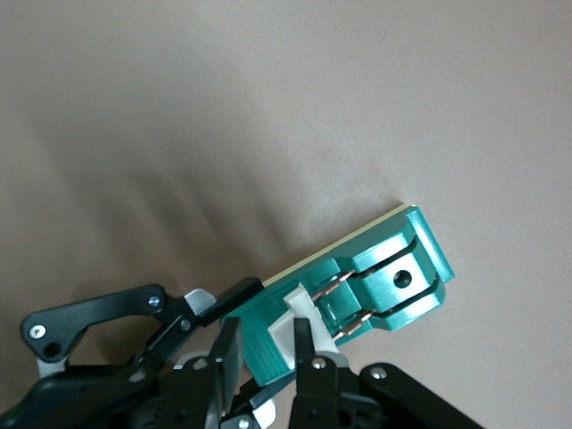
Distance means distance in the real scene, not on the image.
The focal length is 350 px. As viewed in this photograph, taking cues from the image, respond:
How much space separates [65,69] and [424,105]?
0.21 metres

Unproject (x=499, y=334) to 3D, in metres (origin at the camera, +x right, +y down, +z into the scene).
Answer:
(0.129, 0.073, 0.210)

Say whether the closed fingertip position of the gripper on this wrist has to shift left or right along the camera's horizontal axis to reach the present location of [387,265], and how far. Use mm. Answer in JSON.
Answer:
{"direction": "right", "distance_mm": 56}

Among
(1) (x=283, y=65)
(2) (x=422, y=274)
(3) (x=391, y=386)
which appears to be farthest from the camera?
(1) (x=283, y=65)

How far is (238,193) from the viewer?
20.2 centimetres

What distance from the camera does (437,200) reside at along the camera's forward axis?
0.667ft

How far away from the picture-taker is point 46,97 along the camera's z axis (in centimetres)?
19.8

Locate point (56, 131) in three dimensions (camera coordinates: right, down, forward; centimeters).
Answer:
(-13.5, -4.9, 20.0)

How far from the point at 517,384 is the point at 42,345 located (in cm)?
26.1

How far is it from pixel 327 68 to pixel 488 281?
0.16 meters

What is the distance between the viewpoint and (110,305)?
0.515ft

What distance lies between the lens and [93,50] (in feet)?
0.64

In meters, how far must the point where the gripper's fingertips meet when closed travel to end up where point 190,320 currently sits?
0.04

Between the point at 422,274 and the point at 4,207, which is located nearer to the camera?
the point at 422,274

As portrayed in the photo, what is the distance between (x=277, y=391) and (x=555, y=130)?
0.714 ft

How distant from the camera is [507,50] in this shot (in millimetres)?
197

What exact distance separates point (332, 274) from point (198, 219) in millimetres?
85

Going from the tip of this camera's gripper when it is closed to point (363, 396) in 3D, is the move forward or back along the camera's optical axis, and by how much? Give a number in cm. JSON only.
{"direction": "back", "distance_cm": 5.8}

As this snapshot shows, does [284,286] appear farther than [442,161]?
No

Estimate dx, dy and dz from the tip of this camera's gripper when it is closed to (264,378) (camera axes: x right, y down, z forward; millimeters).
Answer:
(-1, 25, 16)

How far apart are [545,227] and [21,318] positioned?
32.1 centimetres

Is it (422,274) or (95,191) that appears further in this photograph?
(95,191)

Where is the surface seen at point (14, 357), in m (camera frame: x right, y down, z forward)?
(-0.167, 0.086, 0.210)

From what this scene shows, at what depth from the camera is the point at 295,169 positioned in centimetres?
20.2

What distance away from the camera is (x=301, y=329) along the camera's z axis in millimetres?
145

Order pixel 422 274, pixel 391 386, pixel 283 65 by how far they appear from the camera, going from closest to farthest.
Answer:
pixel 391 386, pixel 422 274, pixel 283 65

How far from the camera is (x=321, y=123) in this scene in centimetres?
20.0
